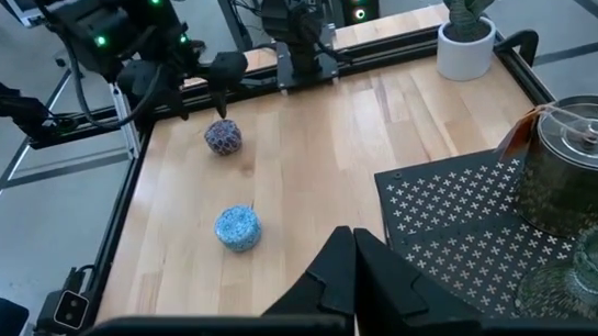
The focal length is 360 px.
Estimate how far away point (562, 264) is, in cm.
28.5
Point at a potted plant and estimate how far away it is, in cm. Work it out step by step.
Location: (465, 33)
Opposite edges: (439, 31), (494, 35)
Size in pixels = sqrt((494 - 439)^2 + (35 - 31)^2) = 55 px
Real size: about 9.1 cm
Distance from the camera = focal length * real size / size in pixels = 360 * 9.1 / 55 = 59.6 cm
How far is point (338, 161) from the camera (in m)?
0.59
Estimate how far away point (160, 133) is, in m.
0.74
